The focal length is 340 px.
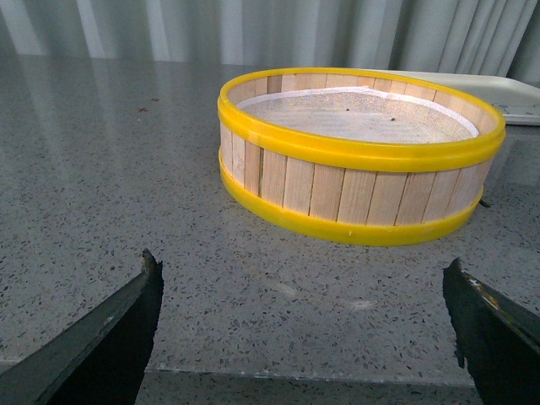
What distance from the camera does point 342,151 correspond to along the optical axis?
7.15 inches

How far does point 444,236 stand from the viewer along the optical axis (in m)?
0.22

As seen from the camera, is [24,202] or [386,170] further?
[24,202]

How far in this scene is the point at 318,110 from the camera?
0.35 meters

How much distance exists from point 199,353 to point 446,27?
0.77m

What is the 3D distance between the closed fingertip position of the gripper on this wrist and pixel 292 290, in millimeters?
79

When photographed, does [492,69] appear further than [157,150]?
Yes

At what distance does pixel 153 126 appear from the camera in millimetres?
373

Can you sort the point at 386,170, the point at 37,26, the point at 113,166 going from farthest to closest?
1. the point at 37,26
2. the point at 113,166
3. the point at 386,170

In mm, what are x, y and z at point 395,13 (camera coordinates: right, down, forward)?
(250, -386, 663)

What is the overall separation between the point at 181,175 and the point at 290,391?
0.19 m

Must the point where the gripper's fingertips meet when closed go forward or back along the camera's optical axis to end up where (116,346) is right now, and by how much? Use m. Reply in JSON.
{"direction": "back", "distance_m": 0.028}

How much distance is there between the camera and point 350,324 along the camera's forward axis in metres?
0.16

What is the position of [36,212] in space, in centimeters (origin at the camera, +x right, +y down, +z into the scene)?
(-15.8, 0.3, 22.7)

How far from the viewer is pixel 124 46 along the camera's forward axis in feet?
2.34

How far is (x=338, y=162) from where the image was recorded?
0.18 metres

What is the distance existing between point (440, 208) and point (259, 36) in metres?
0.64

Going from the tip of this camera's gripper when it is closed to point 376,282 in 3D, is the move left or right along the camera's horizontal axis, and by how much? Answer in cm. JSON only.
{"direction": "right", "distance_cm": 5.0}

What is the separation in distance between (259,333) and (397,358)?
0.203ft

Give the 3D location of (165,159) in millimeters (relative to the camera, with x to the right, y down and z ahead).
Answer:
(-94, -43, 303)

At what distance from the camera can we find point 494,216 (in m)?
0.25

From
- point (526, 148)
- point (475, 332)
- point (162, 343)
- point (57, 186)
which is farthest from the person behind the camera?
point (526, 148)

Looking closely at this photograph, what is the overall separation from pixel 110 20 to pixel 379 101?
609 mm

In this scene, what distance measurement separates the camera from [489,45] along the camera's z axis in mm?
685

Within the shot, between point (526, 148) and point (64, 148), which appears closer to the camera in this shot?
point (64, 148)

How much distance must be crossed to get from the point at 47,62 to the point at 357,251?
0.74 m

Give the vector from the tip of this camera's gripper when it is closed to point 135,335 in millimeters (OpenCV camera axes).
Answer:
(-42, 10, -20)
